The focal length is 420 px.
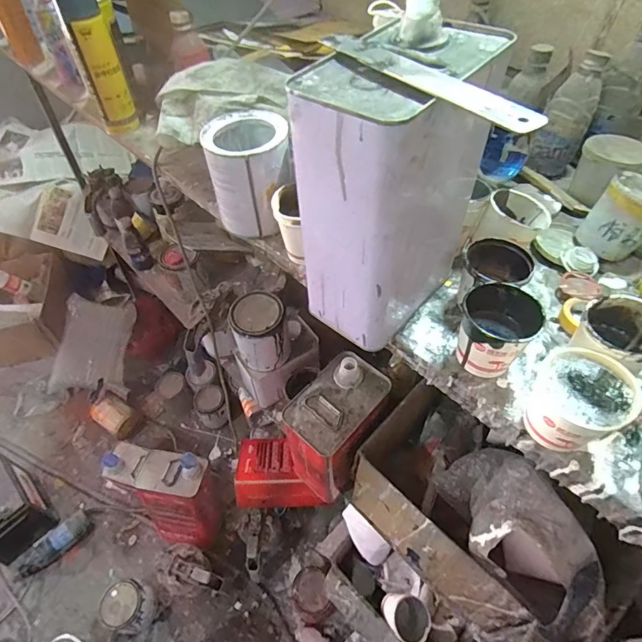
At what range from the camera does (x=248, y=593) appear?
1129mm

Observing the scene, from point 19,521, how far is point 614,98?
154.4cm

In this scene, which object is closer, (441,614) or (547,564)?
(547,564)

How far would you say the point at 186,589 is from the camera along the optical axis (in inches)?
41.12

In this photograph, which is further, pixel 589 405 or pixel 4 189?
pixel 4 189

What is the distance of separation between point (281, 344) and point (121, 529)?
2.881 ft

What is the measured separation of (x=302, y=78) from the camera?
0.992 ft

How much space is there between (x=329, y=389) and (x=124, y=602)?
0.823m

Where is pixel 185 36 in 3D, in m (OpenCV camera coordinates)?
(-0.216, -0.453, 0.632)

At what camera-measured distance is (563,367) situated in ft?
1.172

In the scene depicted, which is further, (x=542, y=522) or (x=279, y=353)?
(x=279, y=353)

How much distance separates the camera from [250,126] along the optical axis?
538mm

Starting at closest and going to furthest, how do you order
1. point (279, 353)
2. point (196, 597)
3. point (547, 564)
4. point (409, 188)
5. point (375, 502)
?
point (409, 188)
point (547, 564)
point (375, 502)
point (279, 353)
point (196, 597)

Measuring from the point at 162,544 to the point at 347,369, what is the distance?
0.928m

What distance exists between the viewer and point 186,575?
40.71 inches

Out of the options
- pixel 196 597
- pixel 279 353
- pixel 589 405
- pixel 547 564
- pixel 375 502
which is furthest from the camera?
pixel 196 597

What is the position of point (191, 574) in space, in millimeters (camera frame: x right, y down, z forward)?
(-318, 617, 1032)

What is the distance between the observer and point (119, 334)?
143.6cm

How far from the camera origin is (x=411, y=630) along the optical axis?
791 mm

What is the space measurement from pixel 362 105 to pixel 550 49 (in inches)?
18.95

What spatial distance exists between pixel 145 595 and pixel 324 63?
1.259 m

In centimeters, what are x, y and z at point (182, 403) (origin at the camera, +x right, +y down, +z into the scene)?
(-47.6, 28.0, 141.3)

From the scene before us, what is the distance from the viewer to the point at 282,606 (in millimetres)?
1126
